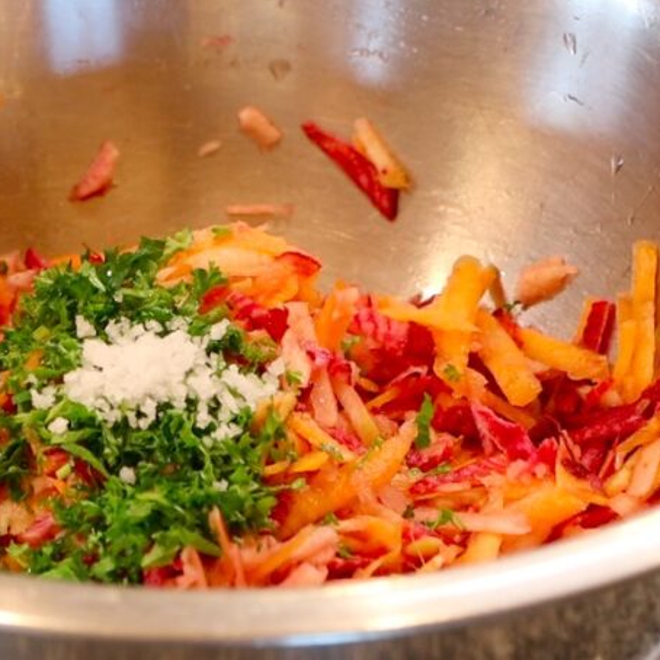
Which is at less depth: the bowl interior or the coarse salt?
The coarse salt
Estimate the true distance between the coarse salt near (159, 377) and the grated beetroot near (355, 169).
Approximately 10.1 centimeters
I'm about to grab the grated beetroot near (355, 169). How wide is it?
Approximately 0.6 centimeters
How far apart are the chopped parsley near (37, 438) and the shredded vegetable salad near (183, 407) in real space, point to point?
Approximately 2.6 centimeters
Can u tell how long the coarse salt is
Approximately 4.2 centimeters
